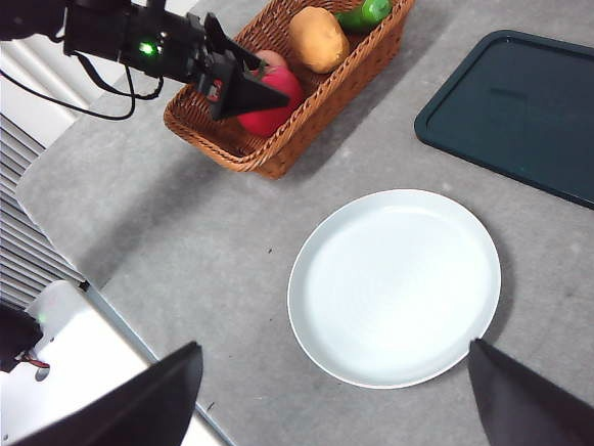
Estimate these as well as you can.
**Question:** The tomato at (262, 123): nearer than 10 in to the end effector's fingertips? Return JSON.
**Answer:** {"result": false}

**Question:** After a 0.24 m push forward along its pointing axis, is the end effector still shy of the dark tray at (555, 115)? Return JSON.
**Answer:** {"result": true}

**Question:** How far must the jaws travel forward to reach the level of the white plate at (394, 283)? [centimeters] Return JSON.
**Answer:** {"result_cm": 26}

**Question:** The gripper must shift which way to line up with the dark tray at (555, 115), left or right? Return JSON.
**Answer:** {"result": "right"}

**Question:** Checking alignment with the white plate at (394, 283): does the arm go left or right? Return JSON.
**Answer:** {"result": "right"}

